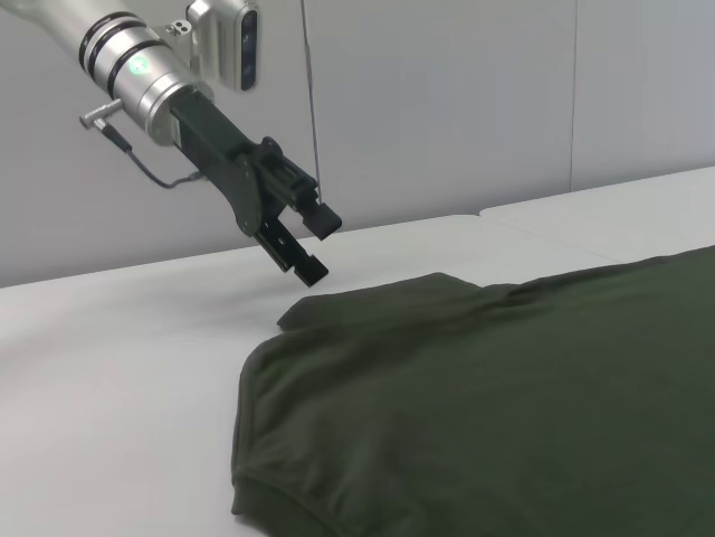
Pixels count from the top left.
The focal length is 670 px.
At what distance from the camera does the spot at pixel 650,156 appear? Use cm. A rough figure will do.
Approx. 105 cm.
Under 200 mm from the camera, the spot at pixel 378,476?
Nope.
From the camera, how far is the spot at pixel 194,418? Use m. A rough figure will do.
Approx. 0.43 m.
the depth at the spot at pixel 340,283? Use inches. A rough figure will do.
Approx. 26 in.
